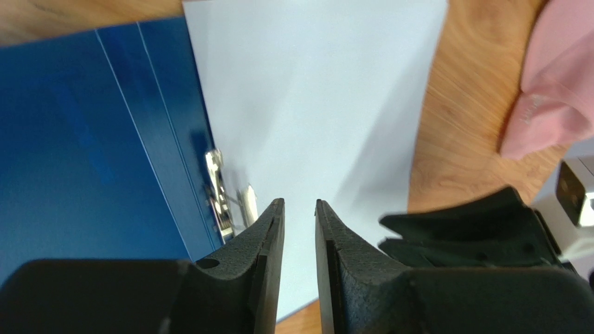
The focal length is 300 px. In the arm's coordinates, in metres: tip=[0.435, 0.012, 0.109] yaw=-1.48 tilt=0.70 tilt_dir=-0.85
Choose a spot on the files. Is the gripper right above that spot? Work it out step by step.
Files: at (313, 97)
Where the gripper would land: (234, 151)
Error right in the image ≈ 0.066 m
Error up in the image ≈ 0.028 m
Image right, in the arm's axes = (cos(yaw), sin(yaw)) = (cos(-1.48), sin(-1.48)) = (0.091, -0.996)
Image up, in the arm's axes = (-sin(yaw), cos(yaw)) = (0.996, 0.091)
Move = error right × image right + error up × image up = 0.066 × (0.091, -0.996) + 0.028 × (0.996, 0.091) = (0.034, -0.063) m
Target = tip + move = (0.435, 0.012) + (0.034, -0.063) = (0.469, -0.051) m
Distance to move = √(0.034² + (-0.063)²) = 0.072 m
Lined up (within 0.02 m)? 0.072 ≥ 0.02, so no
